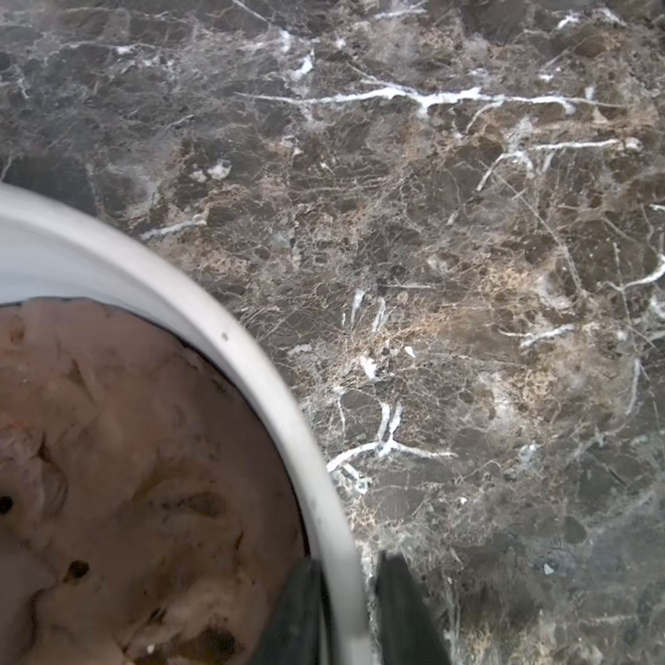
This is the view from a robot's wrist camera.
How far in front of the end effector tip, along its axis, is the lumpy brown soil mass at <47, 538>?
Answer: 0.020 m
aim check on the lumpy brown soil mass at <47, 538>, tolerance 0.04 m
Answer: no
